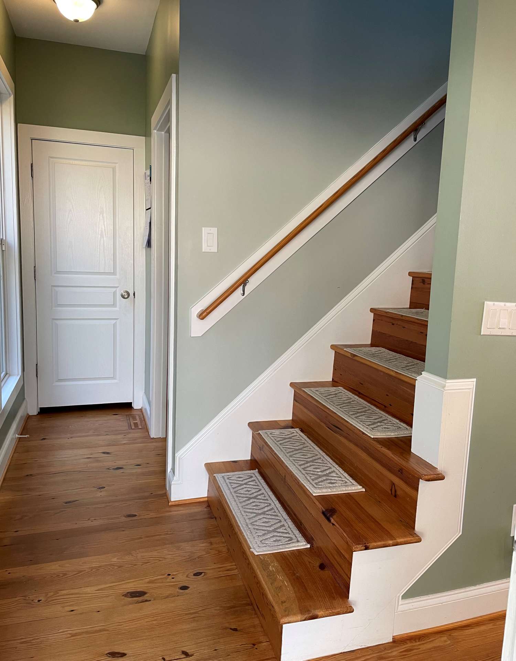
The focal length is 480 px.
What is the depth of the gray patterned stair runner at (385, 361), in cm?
225.0
